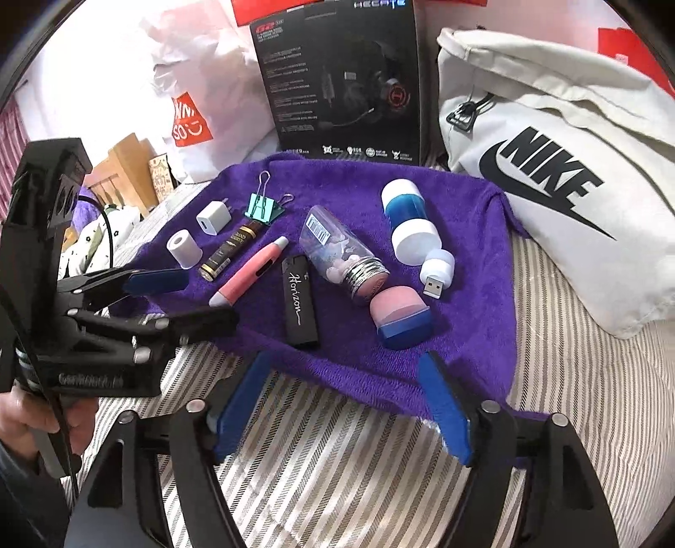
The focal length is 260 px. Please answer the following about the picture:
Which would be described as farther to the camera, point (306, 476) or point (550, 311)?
point (550, 311)

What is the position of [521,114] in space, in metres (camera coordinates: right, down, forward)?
(0.158, -0.154, 0.151)

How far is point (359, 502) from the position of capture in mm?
107

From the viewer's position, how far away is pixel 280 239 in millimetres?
224

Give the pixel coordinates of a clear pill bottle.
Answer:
(341, 252)

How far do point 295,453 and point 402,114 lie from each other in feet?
1.10

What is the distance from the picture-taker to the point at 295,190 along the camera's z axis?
28.5 centimetres

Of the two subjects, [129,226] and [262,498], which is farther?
[129,226]

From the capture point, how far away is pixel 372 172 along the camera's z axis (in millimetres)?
245

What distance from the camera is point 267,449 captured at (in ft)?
0.43

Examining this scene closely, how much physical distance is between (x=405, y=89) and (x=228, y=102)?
0.23 m

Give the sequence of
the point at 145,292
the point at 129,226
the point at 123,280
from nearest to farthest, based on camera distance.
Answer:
the point at 123,280 < the point at 145,292 < the point at 129,226

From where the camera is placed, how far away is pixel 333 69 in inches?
8.93

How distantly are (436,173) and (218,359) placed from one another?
25.0 cm

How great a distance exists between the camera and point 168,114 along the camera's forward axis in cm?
27.5

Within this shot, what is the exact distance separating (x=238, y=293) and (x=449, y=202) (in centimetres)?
20.4

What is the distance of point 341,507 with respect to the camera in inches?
4.15

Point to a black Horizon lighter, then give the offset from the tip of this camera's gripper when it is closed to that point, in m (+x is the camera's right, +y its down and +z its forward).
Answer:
(299, 307), offset (-0.030, -0.023, 0.045)

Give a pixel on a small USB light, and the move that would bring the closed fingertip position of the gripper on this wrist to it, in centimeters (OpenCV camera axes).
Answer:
(436, 269), offset (6.2, -4.8, 3.7)

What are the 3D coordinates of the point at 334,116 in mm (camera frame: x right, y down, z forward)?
(-10, -219, 280)
